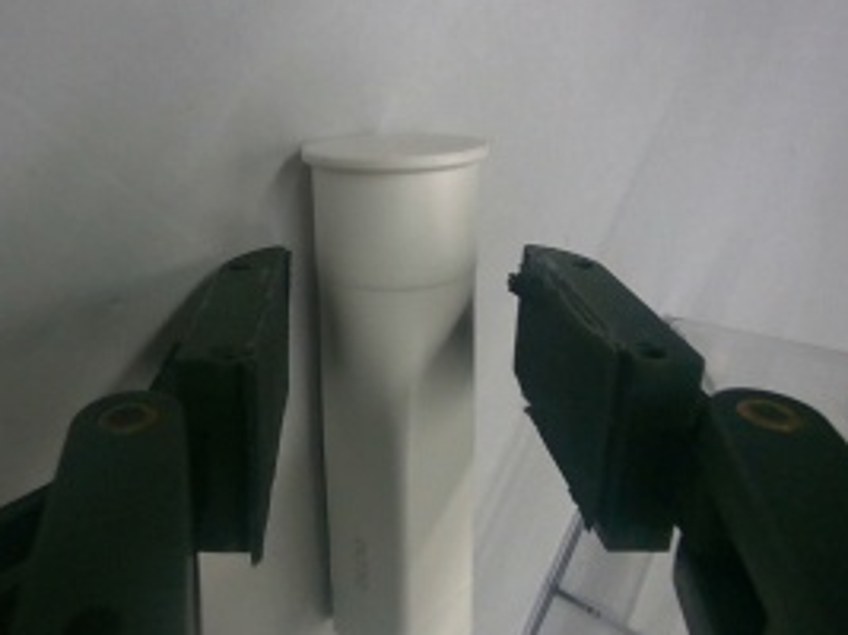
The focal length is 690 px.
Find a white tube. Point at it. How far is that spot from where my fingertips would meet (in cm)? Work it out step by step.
Where the fingertips would meet: pixel (396, 303), depth ~ 11.2 cm
White tube: pixel (395, 360), depth ~ 8.8 cm
Forward = object depth - fingertip depth = 8.8 - 11.2 = -2.4 cm
Right of the fingertips ~ -0.2 cm
Down from the fingertips ~ 0.6 cm
Straight-line distance = sqrt(forward**2 + right**2 + down**2) = sqrt((-2.4)**2 + (-0.2)**2 + 0.6**2) = 2.5 cm
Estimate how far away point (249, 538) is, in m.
0.07
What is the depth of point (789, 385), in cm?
17.0
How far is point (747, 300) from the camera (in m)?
0.23
